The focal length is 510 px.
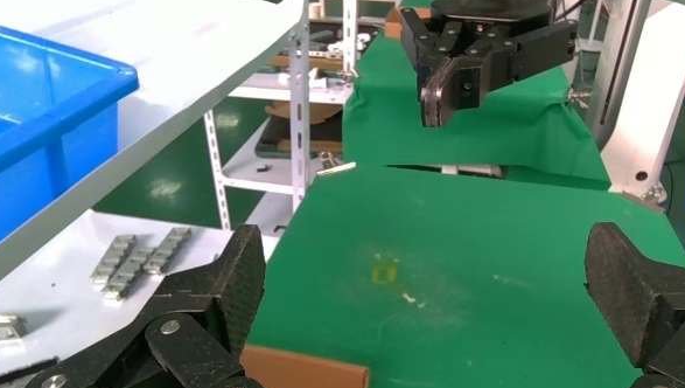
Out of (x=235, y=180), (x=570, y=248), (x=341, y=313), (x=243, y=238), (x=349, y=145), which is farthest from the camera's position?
(x=235, y=180)

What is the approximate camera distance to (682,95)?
169.8cm

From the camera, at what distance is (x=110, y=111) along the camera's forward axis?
369 millimetres

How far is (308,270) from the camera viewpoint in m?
0.703

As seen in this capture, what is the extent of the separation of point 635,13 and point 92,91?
1.808m

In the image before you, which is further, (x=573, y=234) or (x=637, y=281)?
(x=573, y=234)

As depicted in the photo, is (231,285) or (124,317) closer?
(231,285)

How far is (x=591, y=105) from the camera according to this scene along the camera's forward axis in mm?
1957

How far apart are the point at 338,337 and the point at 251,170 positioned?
53.45 inches

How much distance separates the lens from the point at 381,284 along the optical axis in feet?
2.232

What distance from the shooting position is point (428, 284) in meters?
0.679

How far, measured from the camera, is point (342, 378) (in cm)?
50.5

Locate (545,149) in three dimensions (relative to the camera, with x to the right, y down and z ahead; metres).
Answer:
(0.576, -0.128, 1.394)

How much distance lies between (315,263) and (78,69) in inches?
16.07

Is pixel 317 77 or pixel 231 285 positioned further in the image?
pixel 317 77

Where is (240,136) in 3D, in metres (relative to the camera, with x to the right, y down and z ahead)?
(-0.512, -0.295, 2.665)

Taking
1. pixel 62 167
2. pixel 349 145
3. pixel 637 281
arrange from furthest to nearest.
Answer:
pixel 349 145 → pixel 62 167 → pixel 637 281

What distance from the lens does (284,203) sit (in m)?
2.083

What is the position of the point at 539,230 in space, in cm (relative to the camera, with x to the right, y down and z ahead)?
(31.4, 5.8, 78.1)

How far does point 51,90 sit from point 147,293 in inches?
19.61

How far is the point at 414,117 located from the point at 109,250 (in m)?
0.868

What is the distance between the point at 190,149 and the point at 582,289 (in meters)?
2.203

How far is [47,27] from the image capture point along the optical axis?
59.8 centimetres
